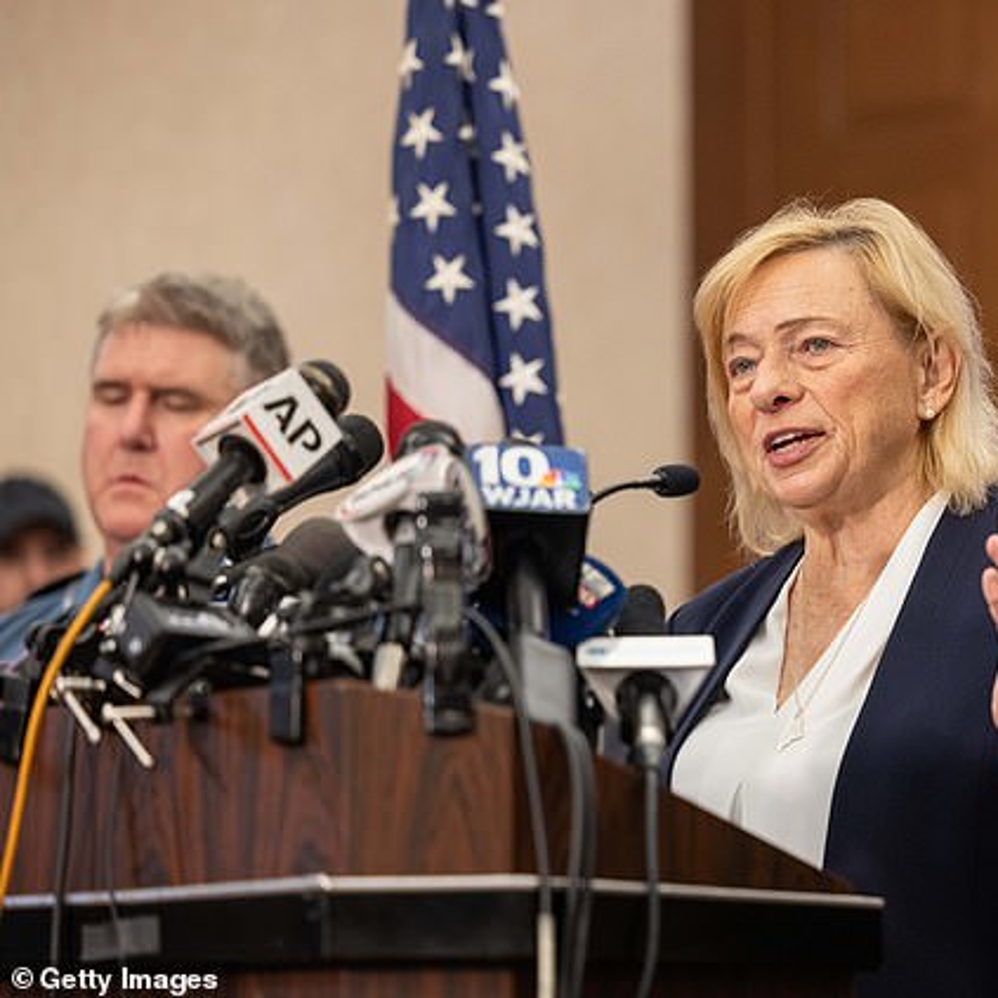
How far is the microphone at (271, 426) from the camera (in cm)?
260.5
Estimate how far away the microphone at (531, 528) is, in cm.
241.4
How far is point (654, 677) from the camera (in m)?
2.46
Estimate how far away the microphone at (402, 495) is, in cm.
230.9
